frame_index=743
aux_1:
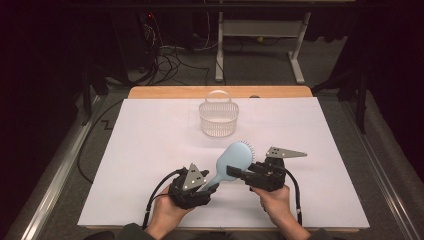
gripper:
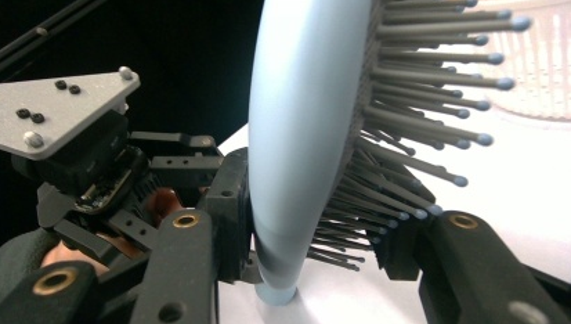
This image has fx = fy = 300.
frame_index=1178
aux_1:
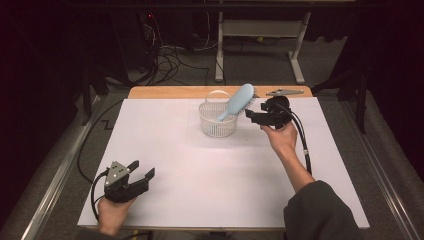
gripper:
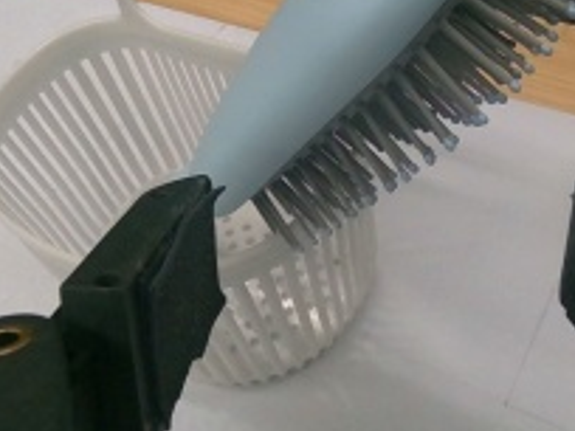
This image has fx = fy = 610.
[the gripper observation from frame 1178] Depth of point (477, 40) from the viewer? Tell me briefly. Estimated at 10.7 centimetres.
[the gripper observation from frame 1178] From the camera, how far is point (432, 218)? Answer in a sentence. It's 26.9 centimetres away.
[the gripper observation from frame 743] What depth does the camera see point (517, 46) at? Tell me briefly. 19.5 centimetres from the camera.
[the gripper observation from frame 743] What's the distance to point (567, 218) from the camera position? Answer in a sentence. The camera is 16.6 centimetres from point (567, 218).
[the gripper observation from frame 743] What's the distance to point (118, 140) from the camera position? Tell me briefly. Around 15.5 centimetres.
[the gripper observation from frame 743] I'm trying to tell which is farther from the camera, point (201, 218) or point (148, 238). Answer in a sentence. That would be point (148, 238).
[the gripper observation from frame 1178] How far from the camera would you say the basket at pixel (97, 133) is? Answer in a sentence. It's about 26.2 centimetres away.
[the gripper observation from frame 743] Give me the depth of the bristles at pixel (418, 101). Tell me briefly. Maybe 6.4 centimetres.
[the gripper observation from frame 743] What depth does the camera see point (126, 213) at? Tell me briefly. Approximately 15.6 centimetres.
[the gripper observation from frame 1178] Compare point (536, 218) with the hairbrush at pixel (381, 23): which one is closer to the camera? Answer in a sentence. Pretty sure it's the hairbrush at pixel (381, 23).
